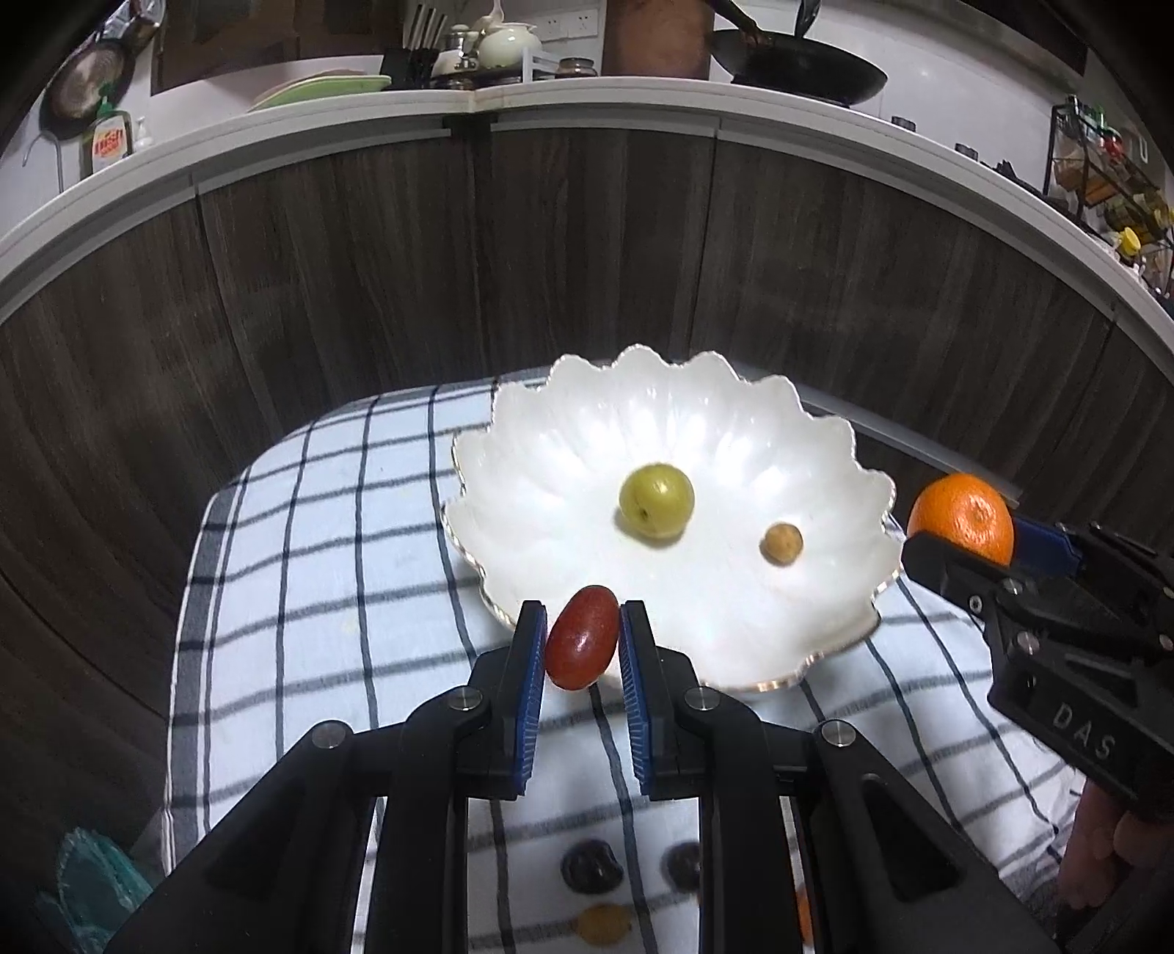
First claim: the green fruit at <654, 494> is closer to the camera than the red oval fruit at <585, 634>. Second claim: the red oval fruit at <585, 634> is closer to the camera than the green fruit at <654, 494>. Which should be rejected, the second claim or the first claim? the first claim
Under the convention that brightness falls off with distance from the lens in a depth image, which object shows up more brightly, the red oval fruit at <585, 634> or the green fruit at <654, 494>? the red oval fruit
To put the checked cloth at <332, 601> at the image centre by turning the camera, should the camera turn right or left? left
